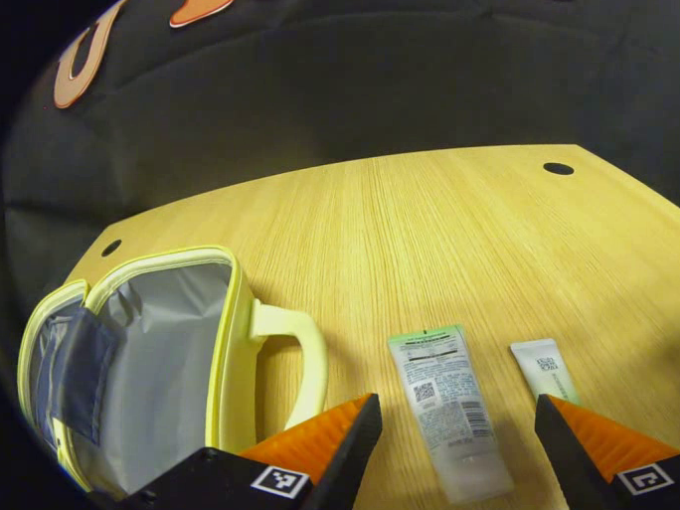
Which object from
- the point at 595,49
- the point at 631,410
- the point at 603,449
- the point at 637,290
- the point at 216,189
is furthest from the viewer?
the point at 216,189

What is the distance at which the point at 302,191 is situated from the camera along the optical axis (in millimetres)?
505

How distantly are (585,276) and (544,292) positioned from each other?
0.05m

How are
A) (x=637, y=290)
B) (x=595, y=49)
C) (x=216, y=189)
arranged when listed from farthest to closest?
(x=216, y=189)
(x=595, y=49)
(x=637, y=290)

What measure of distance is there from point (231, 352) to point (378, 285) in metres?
0.16

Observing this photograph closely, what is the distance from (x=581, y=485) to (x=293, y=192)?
519 millimetres

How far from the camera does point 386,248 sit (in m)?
0.34

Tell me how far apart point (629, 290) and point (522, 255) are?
0.12 metres

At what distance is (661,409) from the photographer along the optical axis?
112mm

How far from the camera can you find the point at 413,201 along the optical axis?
411mm

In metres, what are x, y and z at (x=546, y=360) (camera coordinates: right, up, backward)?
(0.139, -0.086, -0.177)

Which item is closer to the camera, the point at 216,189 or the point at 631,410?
the point at 631,410

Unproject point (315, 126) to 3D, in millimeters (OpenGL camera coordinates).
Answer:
(-58, 247, -516)

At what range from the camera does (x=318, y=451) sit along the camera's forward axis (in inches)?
3.75

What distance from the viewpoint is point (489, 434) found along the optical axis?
14.1 cm

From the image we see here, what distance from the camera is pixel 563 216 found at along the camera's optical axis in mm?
318

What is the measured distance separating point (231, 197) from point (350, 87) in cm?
29.1

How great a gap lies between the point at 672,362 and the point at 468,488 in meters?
0.20

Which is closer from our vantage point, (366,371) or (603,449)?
(603,449)

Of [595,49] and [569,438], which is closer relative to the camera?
[569,438]

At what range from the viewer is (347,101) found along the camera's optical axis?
483 mm

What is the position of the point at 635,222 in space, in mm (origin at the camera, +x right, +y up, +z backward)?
(371, 56, -276)

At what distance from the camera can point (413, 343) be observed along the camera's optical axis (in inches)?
8.78
